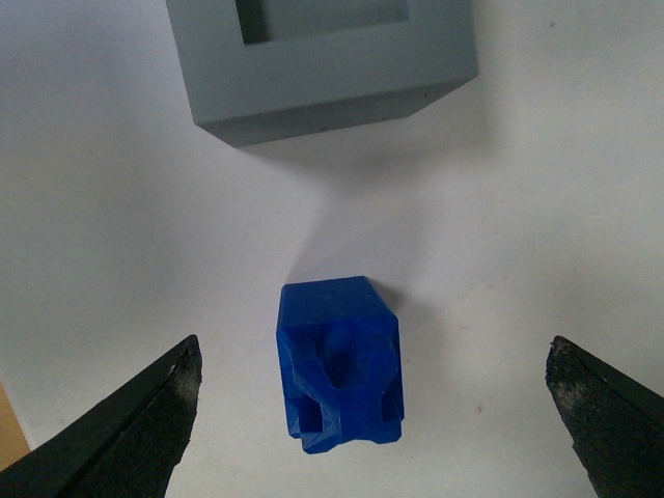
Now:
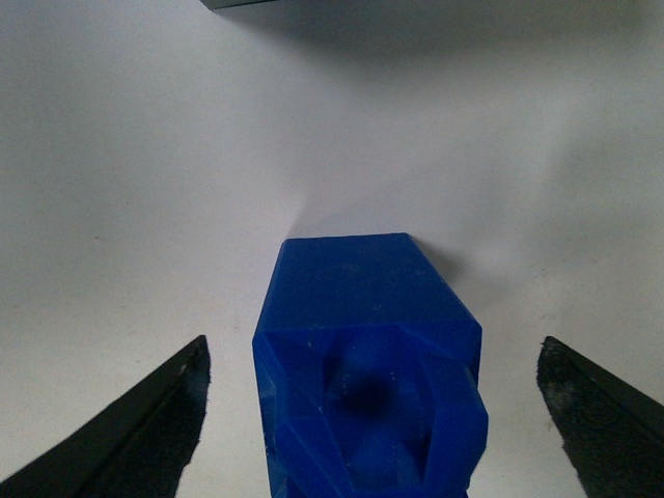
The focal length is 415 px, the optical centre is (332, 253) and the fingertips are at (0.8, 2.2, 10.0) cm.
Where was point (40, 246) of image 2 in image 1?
[118, 298]
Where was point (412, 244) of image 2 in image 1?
[366, 281]
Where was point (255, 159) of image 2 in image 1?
[263, 236]
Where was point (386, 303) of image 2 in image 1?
[347, 310]
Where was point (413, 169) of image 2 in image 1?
[364, 235]
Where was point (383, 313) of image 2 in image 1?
[345, 315]
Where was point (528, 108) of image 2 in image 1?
[432, 193]
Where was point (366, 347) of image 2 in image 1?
[337, 334]
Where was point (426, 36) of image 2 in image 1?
[365, 155]
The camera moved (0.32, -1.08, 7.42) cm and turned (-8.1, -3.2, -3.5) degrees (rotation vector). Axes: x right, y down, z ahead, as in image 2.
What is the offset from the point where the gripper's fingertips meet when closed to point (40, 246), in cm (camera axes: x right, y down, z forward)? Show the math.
In image 1: (118, 298)
Lens distortion: small
Corrected for the turn = (118, 298) rotated by (8.1, 3.2, 3.5) degrees = (147, 227)
Shift in x = 147 - 40 = 107 px
Pixels from centre = 147 - 332 = -185 px
Depth = (focal length × move right - pixels from centre × move ahead) / shift = (415 × 0.32 - (-185) × 7.42) / 107 = (132.8 - (-1372.7)) / 107 = 1505.5 / 107 = 14.1 cm
Right of the camera ≈ -10.1 cm
Down from the camera ≈ -0.3 cm
Offset = (right, down, depth) - fingertips = (-10.1, -0.3, 14.1) - (0.8, 2.2, 10.0) = (-10.9, -2.5, 4.1) cm
Would the fingertips close on that exact spot? no
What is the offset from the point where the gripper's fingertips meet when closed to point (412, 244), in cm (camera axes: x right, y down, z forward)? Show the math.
In image 1: (366, 281)
Lens distortion: small
Corrected for the turn = (366, 281) rotated by (8.1, 3.2, 3.5) degrees = (390, 225)
Shift in x = 390 - 412 = -22 px
Pixels from centre = 390 - 332 = 58 px
Depth = (focal length × move right - pixels from centre × move ahead) / shift = (415 × 0.32 - 58 × 7.42) / (-22) = (132.8 - 430.36) / (-22) = -297.56 / (-22) = 13.5 cm
Right of the camera = (x - centre x) × depth / focal length = (412 - 332) × 13.5 / 415 = 2.6 cm
Down from the camera = (y - centre y) × depth / focal length = (244 - 253) × 13.5 / 415 = -0.3 cm
Offset = (right, down, depth) - fingertips = (2.6, -0.3, 13.5) - (0.8, 2.2, 10.0) = (1.8, -2.5, 3.5) cm
Would the fingertips close on that exact spot? no
